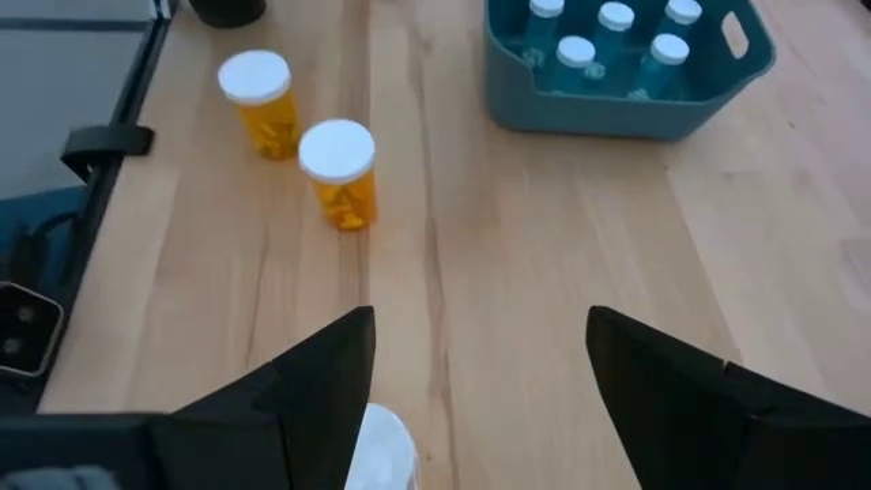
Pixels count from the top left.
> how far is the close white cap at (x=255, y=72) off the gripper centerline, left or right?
Left: 0.130 m
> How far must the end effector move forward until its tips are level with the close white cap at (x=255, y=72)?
0.211 m
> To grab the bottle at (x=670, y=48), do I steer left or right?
Right
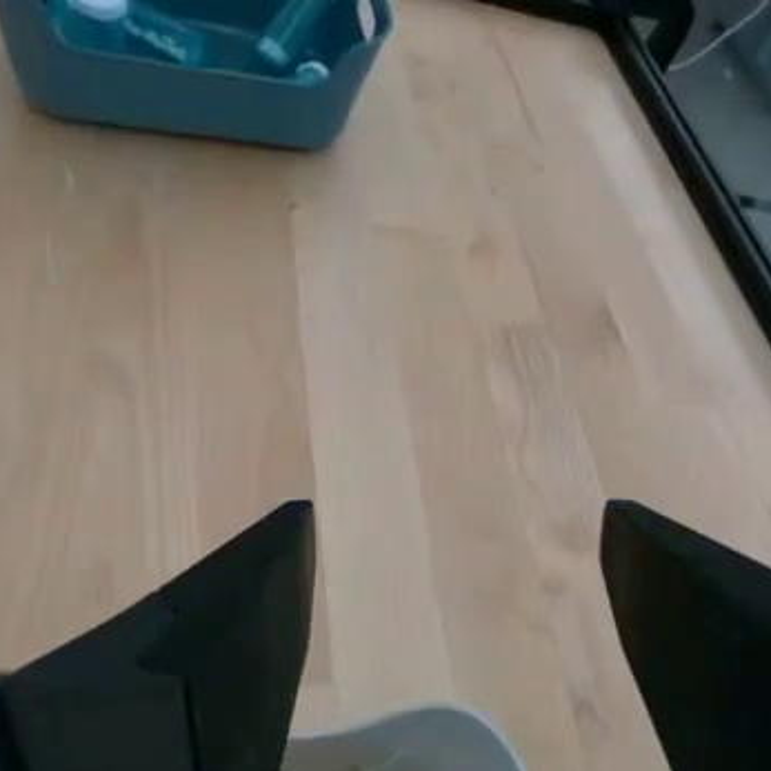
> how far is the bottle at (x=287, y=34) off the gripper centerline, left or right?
Left: 0.075 m
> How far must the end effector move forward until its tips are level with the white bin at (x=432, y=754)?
0.051 m
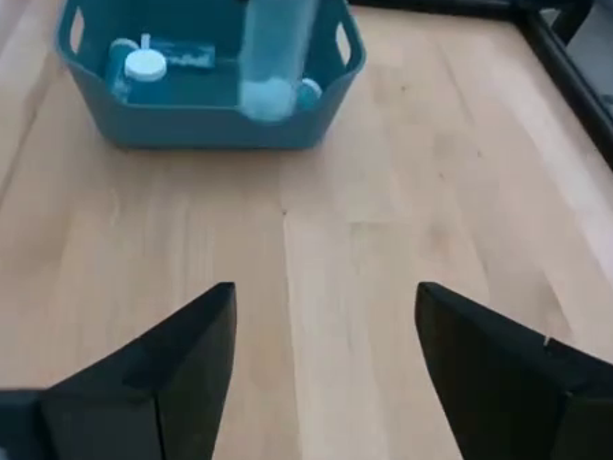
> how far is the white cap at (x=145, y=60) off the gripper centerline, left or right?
Left: 0.103 m
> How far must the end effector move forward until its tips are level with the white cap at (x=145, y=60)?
0.220 m
